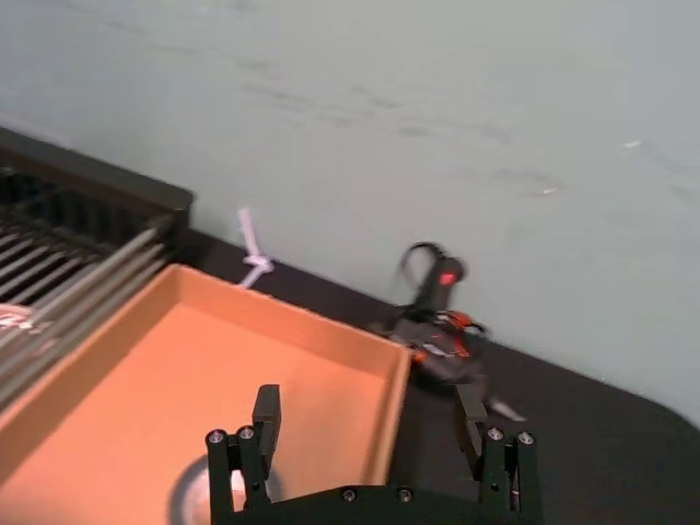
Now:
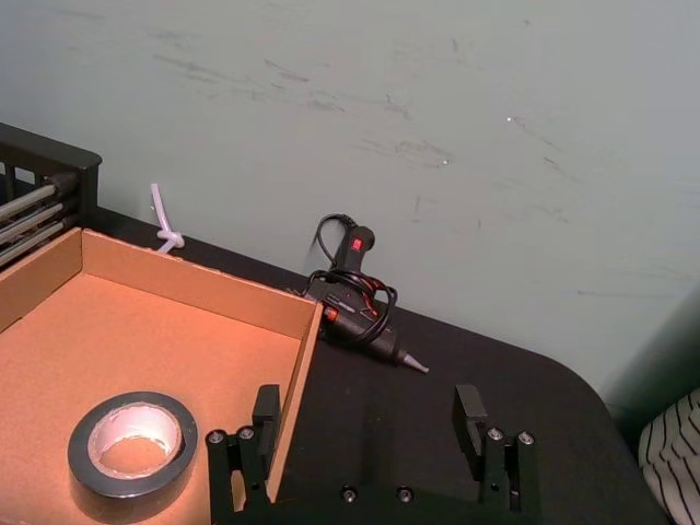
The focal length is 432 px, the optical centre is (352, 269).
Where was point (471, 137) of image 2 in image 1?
[583, 163]
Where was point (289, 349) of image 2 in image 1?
[376, 390]
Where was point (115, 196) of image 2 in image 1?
[207, 219]
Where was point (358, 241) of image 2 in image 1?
[446, 275]
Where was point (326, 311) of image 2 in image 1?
[413, 353]
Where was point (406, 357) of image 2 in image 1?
[498, 404]
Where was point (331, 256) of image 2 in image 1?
[419, 284]
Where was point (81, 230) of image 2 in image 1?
[178, 266]
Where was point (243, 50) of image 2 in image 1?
[331, 77]
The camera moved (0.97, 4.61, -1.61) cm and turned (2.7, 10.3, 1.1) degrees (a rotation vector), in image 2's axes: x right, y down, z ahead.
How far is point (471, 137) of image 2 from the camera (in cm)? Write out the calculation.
Match in image 1: (583, 163)
Lens distortion: small
Corrected for the turn = (583, 163) rotated by (-2.7, -10.3, -1.1) degrees = (488, 188)
Disparity in y = 188 - 137 = 51 px
Pixels from centre = 188 - 269 = -81 px
Depth = (focal length * move down - pixels from centre * move ahead) / disparity = (432 * 4.61 - (-81) * (-1.61)) / 51 = (1991.52 - 130.41) / 51 = 1861.11 / 51 = 36.5 cm
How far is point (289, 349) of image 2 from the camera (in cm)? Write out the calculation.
Match in image 1: (376, 390)
Lens distortion: small
Corrected for the turn = (376, 390) rotated by (-2.7, -10.3, -1.1) degrees = (300, 413)
Disparity in y = 413 - 349 = 64 px
Pixels from centre = 413 - 269 = 144 px
Depth = (focal length * move down - pixels from centre * move ahead) / disparity = (432 * 4.61 - 144 * (-1.61)) / 64 = (1991.52 - (-231.84)) / 64 = 2223.36 / 64 = 34.7 cm
